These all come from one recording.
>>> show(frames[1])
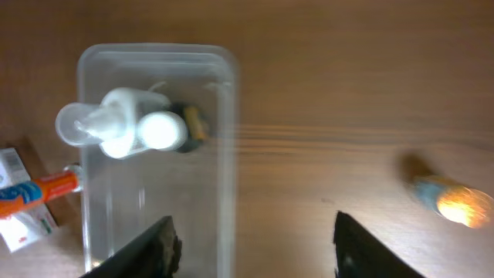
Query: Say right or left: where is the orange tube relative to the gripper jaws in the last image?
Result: left
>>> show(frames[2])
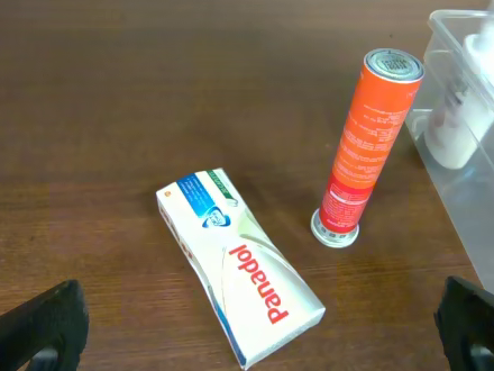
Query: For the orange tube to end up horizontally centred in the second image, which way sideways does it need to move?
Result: left
